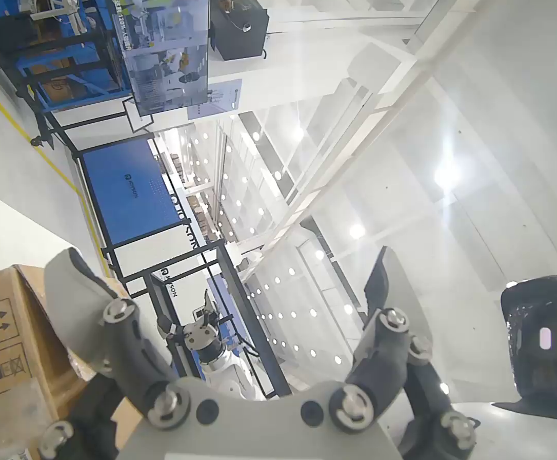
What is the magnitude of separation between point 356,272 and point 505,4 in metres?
6.37

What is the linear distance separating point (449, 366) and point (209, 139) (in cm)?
825.5

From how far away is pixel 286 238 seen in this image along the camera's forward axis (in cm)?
776.7

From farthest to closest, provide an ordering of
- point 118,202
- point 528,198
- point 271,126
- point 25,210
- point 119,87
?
point 271,126, point 528,198, point 118,202, point 119,87, point 25,210

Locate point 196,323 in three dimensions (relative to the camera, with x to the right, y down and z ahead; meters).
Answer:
(-0.188, 0.213, 0.541)

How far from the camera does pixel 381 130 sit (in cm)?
653.5

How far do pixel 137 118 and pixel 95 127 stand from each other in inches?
30.26

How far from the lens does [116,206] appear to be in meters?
3.12

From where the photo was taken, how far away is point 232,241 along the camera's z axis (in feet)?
24.54

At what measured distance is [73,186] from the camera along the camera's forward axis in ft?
9.13

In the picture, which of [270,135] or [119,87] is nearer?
[119,87]

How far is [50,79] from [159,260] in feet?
7.15

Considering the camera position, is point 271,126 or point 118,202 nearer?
point 118,202

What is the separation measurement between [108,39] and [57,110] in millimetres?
1305

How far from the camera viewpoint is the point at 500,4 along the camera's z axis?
12.501ft

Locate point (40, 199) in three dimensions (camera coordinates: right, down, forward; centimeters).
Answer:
(-202.8, -26.8, 188.8)

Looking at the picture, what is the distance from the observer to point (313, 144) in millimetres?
7378

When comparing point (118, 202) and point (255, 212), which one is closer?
point (118, 202)

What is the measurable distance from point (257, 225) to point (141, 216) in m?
4.63

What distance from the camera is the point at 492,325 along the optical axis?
16.033 ft

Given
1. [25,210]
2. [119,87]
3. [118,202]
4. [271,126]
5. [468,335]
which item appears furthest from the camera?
[271,126]

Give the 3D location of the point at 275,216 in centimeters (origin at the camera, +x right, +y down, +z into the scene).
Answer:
(-10.8, -39.9, 760.8)

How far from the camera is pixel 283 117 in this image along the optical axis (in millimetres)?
7167
